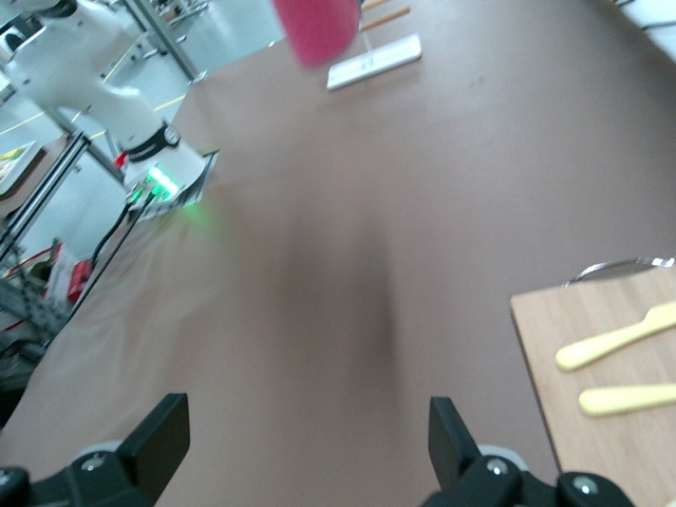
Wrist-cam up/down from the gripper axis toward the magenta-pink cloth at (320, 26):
up
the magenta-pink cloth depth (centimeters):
31
